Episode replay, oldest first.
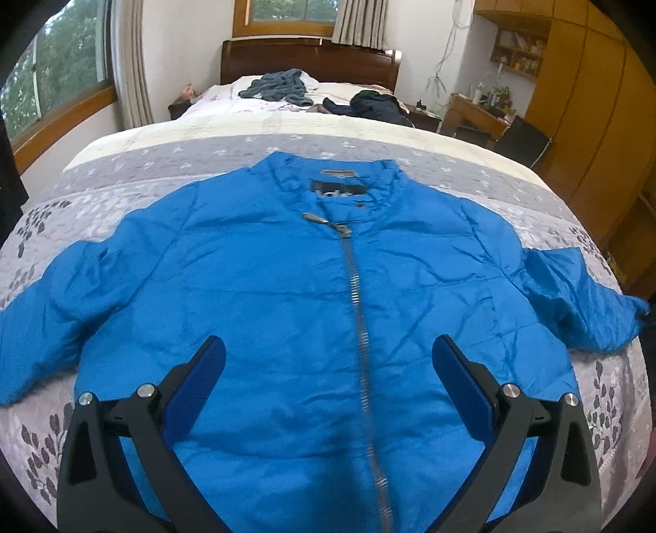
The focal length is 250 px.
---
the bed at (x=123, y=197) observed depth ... 28.5 centimetres
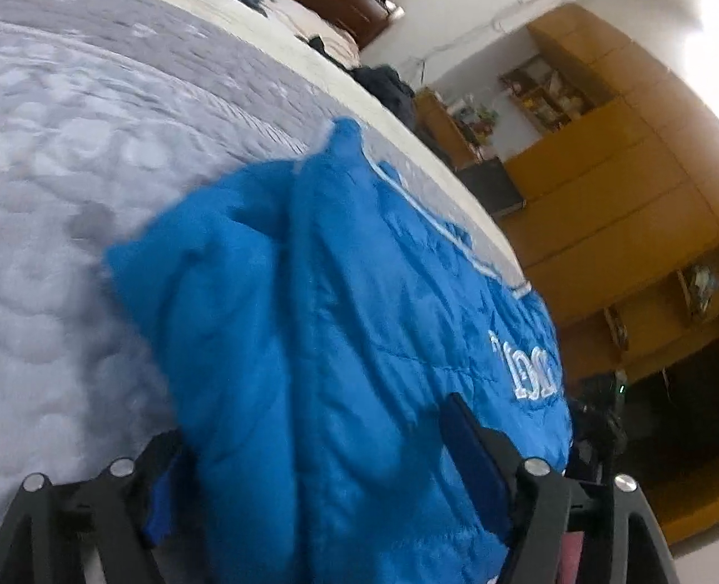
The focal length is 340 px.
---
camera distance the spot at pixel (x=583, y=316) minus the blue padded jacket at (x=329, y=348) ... 138.2 centimetres
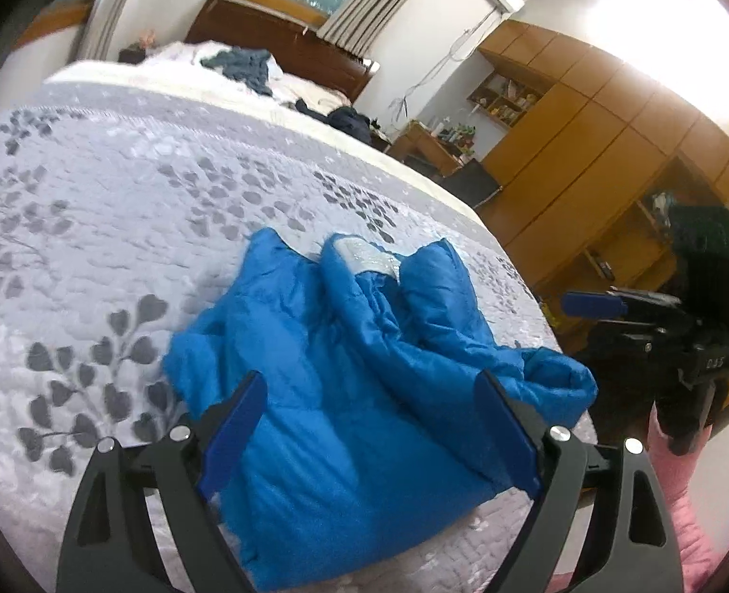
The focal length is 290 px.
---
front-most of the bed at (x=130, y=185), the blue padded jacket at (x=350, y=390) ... the blue padded jacket
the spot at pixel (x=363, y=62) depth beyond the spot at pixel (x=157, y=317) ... 190.3 centimetres
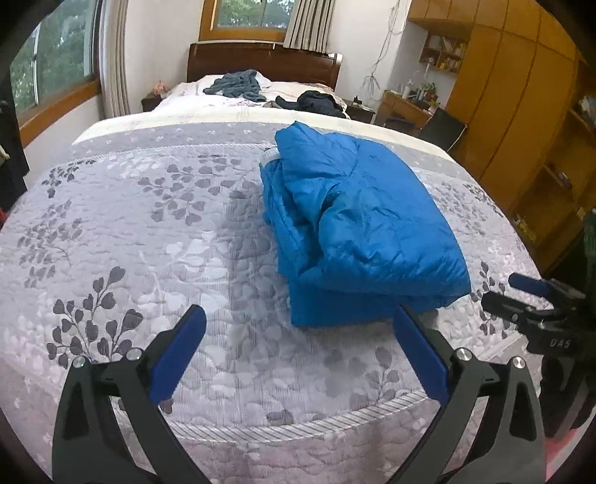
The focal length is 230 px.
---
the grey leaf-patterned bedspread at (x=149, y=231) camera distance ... 26.3 centimetres
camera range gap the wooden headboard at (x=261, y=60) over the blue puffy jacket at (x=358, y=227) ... 173.1 centimetres
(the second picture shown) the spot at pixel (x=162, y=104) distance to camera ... 15.0 centimetres
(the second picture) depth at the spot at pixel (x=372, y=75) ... 63.2 centimetres
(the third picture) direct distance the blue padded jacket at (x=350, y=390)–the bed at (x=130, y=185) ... 30.2 centimetres
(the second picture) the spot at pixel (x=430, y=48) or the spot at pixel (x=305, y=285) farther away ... the spot at pixel (x=430, y=48)
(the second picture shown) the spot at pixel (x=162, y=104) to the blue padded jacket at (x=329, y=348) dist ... 17.0 centimetres
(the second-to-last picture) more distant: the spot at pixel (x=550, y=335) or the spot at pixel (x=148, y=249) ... the spot at pixel (x=550, y=335)
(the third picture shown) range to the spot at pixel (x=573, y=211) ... 141.6 centimetres
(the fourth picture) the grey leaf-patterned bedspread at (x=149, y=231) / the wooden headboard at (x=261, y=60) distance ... 264.0 centimetres
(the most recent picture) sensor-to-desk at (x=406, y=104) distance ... 201.2 centimetres
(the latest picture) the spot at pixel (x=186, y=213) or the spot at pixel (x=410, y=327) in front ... the spot at pixel (x=410, y=327)
